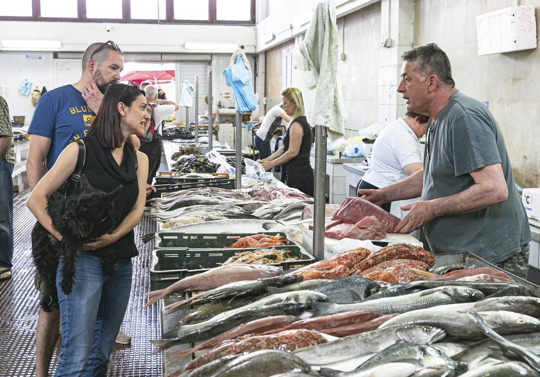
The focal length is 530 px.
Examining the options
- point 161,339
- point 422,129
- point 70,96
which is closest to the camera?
point 161,339

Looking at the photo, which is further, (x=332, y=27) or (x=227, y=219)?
(x=227, y=219)

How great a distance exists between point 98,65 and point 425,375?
8.99ft

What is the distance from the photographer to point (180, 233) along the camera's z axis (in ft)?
10.3

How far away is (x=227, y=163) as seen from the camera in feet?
23.0

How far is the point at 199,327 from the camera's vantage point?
1.74 metres

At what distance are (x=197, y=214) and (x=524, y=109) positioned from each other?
10.9 ft

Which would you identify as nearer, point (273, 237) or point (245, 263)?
point (245, 263)

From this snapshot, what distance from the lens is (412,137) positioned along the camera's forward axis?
14.3 feet

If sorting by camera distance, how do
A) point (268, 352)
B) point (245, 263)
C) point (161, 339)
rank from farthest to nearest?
point (245, 263)
point (161, 339)
point (268, 352)

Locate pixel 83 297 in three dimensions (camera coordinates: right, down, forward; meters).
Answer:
(-0.87, 0.51, 2.46)

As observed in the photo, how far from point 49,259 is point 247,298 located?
1.11m

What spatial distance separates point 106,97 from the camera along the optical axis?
2621 mm

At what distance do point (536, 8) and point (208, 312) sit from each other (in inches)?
173

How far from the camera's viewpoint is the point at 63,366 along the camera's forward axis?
243cm

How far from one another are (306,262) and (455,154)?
94cm

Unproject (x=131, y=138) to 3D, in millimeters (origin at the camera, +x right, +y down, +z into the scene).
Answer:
(-770, -276, 2930)

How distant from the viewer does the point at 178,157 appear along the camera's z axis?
26.6ft

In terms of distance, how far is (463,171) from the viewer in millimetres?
2658

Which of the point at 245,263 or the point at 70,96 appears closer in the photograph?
the point at 245,263

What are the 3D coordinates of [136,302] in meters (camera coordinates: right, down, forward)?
(-1.14, 0.97, 4.50)

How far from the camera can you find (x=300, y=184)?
6.46m

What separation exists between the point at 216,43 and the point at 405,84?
15.2 meters
